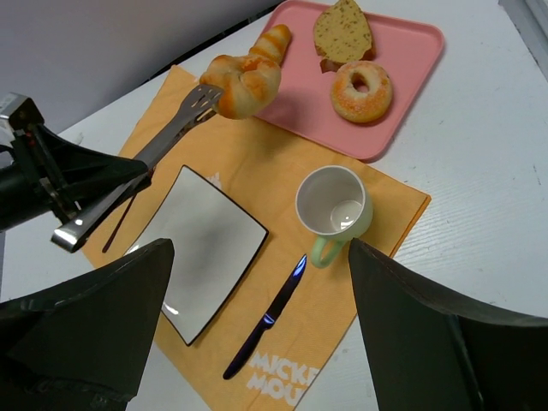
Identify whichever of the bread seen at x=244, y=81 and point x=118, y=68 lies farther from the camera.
Point x=118, y=68.
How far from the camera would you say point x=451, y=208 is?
~16.3 in.
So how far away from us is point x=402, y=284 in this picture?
~3.7 in.
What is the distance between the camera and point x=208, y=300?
~20.3 in.
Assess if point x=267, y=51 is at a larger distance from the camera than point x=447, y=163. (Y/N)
Y.
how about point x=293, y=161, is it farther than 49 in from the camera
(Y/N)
N.
